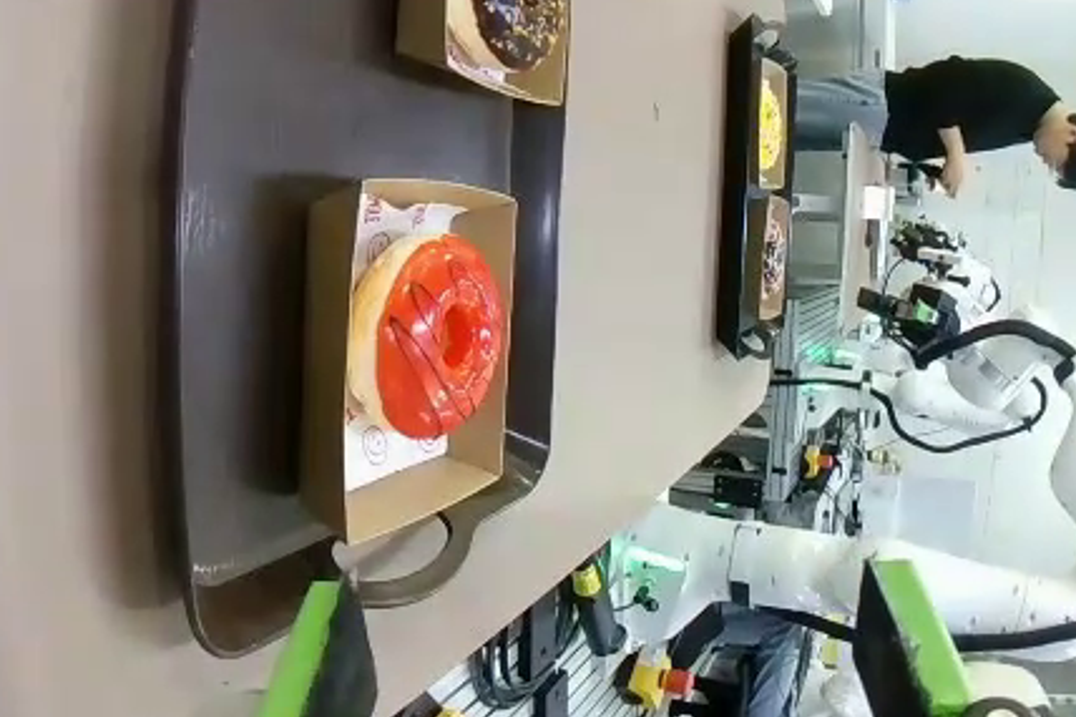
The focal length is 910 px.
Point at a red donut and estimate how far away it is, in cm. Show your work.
Location: (428, 310)
Edge pixels: (419, 439), (433, 235)
Size in the image = sqrt((433 - 419)^2 + (439 - 235)^2) = 204 px
Physical size: about 8.9 cm
Distance from the camera = focal length * physical size / size in the image = 910 * 8.9 / 204 = 39.7 cm
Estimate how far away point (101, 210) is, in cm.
25.9
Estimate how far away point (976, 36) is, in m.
4.609
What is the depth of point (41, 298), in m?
0.242
